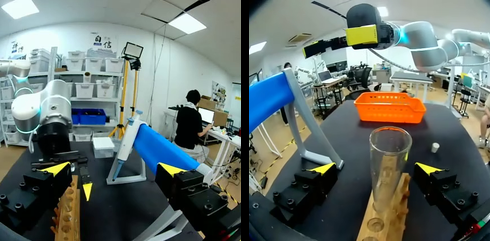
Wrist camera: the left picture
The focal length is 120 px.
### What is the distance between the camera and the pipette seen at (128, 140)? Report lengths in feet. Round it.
1 ft

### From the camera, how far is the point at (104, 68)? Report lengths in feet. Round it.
6 ft

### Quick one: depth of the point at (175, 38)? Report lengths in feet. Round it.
7 ft

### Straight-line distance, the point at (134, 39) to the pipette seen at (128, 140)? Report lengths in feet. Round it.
9 ft

